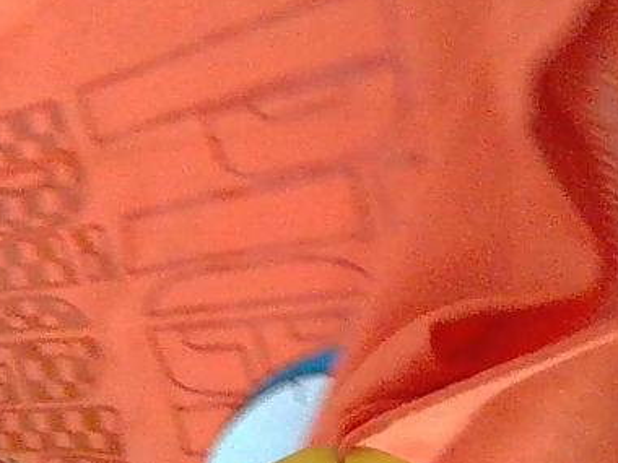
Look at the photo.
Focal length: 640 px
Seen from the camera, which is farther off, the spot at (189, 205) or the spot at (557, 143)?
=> the spot at (189, 205)
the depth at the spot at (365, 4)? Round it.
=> roughly 12 cm
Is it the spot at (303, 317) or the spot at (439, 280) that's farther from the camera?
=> the spot at (303, 317)
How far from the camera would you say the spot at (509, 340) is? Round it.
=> roughly 12 cm
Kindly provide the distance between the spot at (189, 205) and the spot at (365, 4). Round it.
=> roughly 6 cm
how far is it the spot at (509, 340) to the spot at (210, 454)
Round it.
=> roughly 9 cm
